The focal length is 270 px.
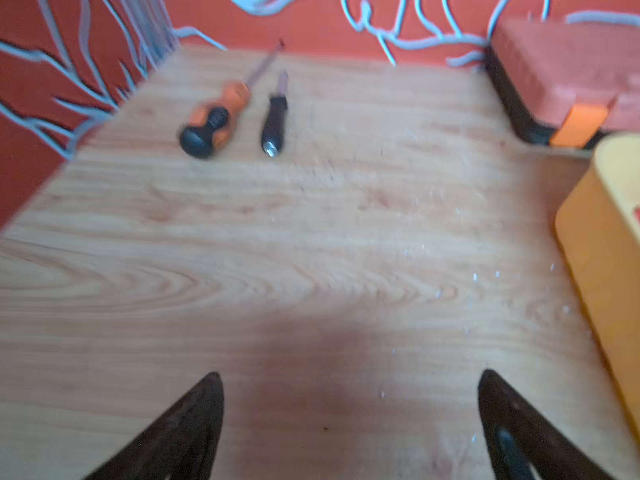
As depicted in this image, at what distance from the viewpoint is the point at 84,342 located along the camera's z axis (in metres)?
0.189

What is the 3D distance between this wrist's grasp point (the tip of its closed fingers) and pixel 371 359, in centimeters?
8.0

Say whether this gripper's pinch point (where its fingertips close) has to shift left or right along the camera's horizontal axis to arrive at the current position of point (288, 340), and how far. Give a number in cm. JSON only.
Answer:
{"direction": "left", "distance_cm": 3.0}

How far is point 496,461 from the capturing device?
82mm

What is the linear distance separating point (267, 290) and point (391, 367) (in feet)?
0.318

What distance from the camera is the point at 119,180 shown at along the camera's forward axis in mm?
270

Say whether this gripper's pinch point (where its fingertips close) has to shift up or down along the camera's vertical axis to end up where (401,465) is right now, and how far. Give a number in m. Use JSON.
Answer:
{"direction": "down", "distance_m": 0.063}

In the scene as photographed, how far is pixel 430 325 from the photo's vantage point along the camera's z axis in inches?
7.04

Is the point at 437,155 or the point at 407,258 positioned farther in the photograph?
the point at 437,155

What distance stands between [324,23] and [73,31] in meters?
0.295

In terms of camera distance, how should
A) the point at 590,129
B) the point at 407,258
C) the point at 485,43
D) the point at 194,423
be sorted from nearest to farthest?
the point at 194,423 → the point at 407,258 → the point at 590,129 → the point at 485,43

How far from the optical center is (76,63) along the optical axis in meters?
0.338

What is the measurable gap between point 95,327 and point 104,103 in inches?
12.18

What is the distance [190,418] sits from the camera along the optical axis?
0.277 ft

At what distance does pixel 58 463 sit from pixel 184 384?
0.061m

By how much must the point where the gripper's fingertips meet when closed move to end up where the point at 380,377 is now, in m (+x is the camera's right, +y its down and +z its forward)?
(0.027, 0.031, 0.068)

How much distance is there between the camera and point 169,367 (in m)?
0.176

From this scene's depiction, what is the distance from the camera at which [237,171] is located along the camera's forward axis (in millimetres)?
270

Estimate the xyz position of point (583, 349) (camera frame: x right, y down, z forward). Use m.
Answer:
(0.175, 0.069, 0.162)

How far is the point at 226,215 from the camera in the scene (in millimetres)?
240

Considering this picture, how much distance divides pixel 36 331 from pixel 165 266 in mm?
78

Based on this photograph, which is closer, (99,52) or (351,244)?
(351,244)

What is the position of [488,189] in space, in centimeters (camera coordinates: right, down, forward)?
(16.3, -4.6, 24.3)

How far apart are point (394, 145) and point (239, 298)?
0.211 meters

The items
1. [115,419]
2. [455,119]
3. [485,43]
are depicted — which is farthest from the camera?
[485,43]

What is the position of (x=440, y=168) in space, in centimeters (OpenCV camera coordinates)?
(12.4, -6.8, 26.1)

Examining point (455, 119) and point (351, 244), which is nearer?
point (351, 244)
